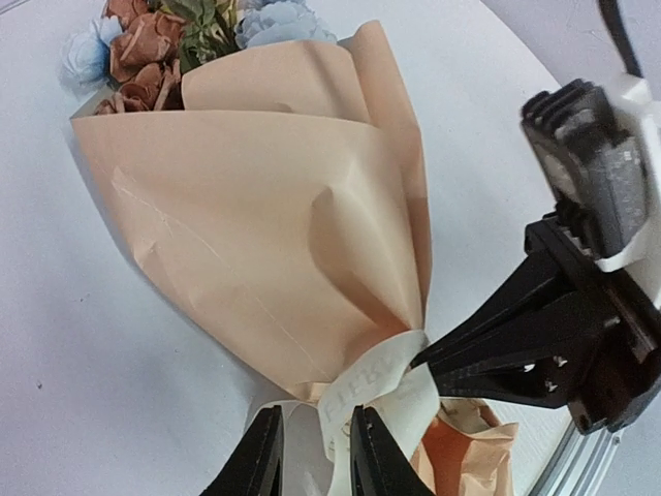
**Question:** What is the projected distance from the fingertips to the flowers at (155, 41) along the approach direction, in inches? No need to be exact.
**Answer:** 7 inches

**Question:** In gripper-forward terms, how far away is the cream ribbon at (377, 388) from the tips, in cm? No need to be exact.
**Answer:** 3 centimetres

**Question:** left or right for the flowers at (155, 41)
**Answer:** Left

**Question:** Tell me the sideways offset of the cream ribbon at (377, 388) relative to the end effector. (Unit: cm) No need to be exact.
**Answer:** 2 centimetres to the right

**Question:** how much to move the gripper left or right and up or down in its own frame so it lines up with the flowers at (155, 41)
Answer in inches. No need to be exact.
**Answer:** 4 inches to the left and 5 inches up

